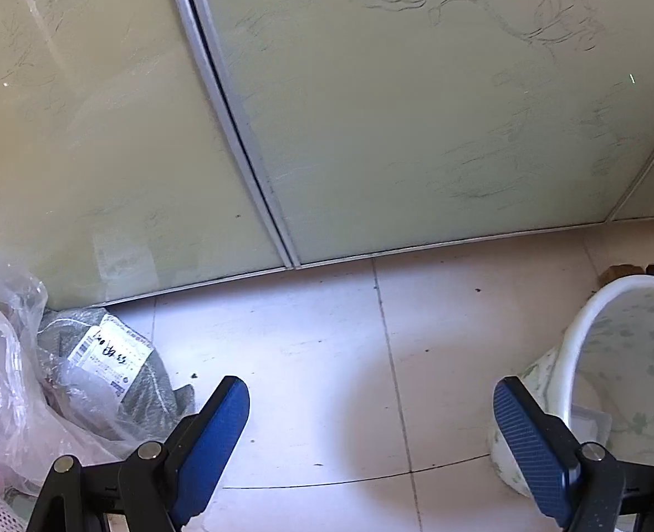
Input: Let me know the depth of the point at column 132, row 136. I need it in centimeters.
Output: 18.6
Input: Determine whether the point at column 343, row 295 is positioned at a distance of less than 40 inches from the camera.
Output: Yep
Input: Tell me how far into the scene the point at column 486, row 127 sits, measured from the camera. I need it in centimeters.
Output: 20.9
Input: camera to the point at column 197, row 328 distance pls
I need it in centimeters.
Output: 43.8
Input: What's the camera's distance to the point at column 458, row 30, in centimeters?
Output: 14.6
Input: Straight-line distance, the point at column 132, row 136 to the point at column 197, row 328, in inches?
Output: 12.1
